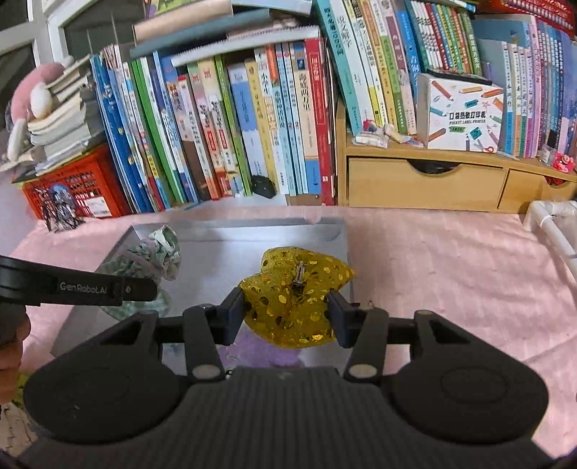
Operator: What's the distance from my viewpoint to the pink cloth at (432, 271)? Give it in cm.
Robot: around 26.1 centimetres
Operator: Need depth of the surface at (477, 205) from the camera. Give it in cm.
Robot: around 31.6 centimetres
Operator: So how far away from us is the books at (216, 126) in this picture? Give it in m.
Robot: around 0.361 metres
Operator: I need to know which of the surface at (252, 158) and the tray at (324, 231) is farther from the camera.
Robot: the surface at (252, 158)
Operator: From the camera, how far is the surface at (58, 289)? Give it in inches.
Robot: around 4.2 inches
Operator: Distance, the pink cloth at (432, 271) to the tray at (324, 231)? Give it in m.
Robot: around 0.133 metres
